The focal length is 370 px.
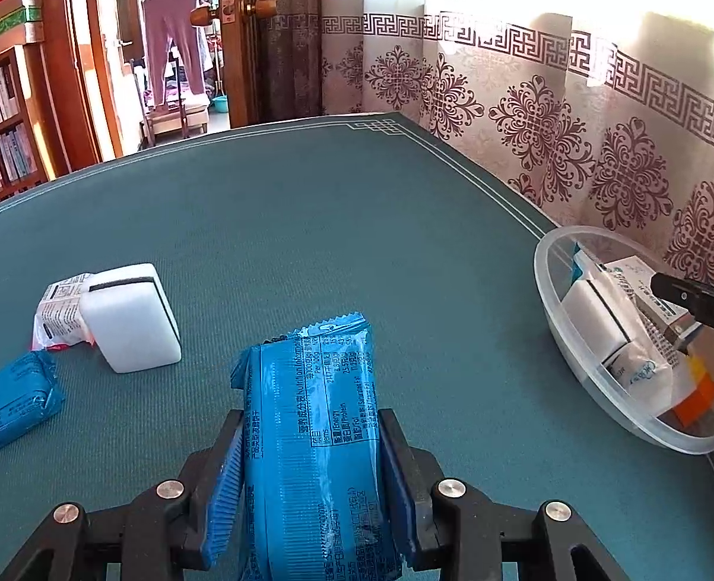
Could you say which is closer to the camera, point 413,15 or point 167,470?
point 167,470

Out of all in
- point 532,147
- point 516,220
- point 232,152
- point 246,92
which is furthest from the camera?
point 246,92

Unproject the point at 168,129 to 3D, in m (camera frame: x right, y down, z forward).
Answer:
(-1.683, -1.543, 2.833)

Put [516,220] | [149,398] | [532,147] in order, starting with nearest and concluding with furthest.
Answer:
[149,398] < [516,220] < [532,147]

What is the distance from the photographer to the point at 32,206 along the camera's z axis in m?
0.34

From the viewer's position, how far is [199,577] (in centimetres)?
11.3

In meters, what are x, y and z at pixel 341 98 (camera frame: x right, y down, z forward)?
(-0.027, -0.499, 0.859)

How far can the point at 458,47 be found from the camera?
0.42 meters

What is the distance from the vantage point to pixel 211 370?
19.7cm

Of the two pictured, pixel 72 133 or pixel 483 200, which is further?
pixel 72 133

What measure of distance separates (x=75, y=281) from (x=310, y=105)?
0.91 metres

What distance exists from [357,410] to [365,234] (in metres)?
0.22

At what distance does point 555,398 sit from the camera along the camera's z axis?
200 millimetres

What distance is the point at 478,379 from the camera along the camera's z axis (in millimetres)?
208

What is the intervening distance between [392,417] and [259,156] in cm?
39.4

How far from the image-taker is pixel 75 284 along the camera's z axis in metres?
0.20

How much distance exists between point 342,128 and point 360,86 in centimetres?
41.8

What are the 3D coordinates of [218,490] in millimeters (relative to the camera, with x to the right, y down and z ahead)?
(-33, 48, 74)

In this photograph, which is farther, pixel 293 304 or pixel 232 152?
pixel 232 152

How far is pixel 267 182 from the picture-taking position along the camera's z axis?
370 mm

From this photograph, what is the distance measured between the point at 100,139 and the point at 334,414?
1.66 meters

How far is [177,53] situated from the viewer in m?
2.08

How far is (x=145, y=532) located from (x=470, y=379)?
0.626 feet
